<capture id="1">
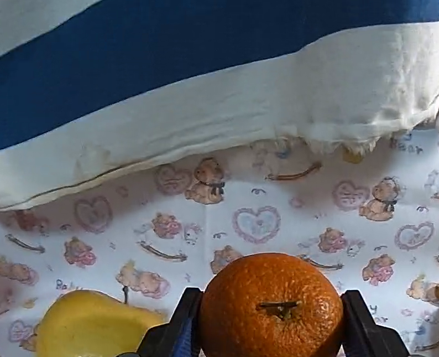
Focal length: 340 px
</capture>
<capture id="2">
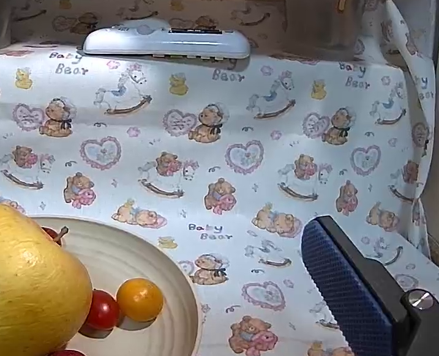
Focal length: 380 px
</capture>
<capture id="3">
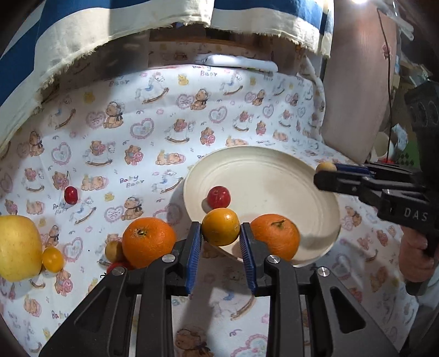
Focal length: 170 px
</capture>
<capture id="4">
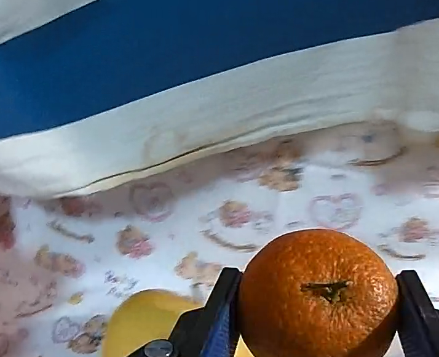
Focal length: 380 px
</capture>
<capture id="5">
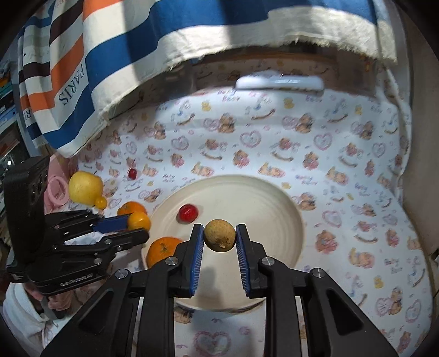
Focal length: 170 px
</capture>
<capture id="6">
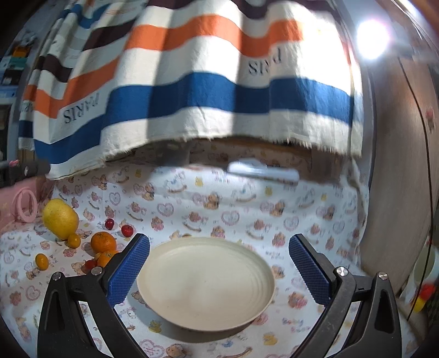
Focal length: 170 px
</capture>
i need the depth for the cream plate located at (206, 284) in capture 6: 21.4 cm
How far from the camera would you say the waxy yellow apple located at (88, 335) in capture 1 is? 14.3 cm
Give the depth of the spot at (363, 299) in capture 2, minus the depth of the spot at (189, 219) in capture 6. -25.4 cm
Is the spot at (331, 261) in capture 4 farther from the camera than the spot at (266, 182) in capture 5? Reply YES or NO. NO
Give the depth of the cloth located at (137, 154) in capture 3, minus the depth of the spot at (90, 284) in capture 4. -6.9 cm
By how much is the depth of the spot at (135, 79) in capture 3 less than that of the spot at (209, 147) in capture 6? 26.3 cm
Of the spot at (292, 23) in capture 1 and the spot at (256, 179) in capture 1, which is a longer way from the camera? The spot at (256, 179) in capture 1
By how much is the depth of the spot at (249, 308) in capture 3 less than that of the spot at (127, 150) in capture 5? 23.8 cm
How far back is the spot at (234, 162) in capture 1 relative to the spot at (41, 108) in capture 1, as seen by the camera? 5.0 cm
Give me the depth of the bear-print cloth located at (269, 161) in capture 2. 35.5 cm
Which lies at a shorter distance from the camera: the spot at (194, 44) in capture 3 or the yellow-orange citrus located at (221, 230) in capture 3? The yellow-orange citrus located at (221, 230) in capture 3
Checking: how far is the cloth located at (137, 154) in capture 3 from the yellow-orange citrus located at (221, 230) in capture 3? 19.6 cm
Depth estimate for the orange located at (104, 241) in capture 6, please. 22.5 cm
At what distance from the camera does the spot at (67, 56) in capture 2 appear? 28.6 cm
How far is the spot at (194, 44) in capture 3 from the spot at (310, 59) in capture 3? 31.4 cm
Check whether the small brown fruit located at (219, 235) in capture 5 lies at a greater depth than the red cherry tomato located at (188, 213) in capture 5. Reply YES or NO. NO
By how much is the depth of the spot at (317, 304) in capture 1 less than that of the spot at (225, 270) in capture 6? 15.3 cm
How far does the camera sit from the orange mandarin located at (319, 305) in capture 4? 9.1 cm
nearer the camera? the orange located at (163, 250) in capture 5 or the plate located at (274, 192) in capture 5 The orange
